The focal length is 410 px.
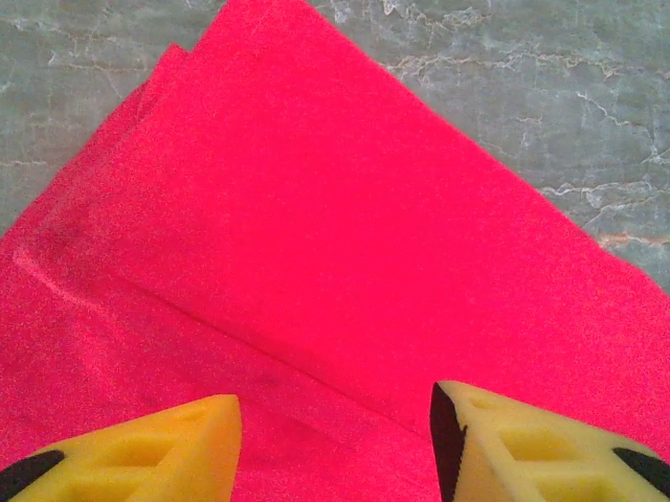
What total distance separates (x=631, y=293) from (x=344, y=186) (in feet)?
0.537

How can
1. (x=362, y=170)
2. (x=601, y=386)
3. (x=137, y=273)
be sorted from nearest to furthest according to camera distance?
(x=137, y=273) < (x=362, y=170) < (x=601, y=386)

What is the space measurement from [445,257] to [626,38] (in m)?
0.163

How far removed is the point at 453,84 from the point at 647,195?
0.125 m

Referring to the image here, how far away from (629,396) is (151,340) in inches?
9.38

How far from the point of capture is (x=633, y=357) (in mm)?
215

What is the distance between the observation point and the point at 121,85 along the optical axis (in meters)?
0.173

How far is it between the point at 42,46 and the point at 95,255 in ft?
0.292

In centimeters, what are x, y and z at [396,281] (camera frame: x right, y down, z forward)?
(3.1, 1.4, 19.1)

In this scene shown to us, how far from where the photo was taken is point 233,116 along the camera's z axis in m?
0.180

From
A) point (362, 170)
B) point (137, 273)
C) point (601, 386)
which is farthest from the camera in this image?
point (601, 386)

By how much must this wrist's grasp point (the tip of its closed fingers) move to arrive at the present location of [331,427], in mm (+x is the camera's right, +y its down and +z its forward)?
(-1, 43, 89)

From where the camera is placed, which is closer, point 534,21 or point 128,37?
point 128,37

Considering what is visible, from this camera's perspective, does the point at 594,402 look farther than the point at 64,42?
Yes

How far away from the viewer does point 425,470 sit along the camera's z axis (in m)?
0.190

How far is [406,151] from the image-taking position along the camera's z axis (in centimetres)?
19.4

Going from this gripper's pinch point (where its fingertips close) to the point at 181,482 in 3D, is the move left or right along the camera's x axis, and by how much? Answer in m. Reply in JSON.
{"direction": "left", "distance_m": 0.023}

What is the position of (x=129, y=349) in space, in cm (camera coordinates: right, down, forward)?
(-8.3, 4.0, 16.9)

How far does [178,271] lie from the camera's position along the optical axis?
173mm

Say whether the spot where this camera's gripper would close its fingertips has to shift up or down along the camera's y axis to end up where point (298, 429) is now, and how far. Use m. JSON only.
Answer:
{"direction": "down", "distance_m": 0.043}

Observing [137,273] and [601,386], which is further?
[601,386]

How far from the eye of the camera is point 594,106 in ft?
0.712

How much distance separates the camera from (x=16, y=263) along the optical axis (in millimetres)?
161

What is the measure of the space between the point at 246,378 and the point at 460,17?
20.1cm

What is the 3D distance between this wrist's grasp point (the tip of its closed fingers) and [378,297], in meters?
0.098

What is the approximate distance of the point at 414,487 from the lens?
188 mm

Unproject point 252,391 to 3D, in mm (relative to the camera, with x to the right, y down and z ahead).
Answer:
(-33, 60, 177)
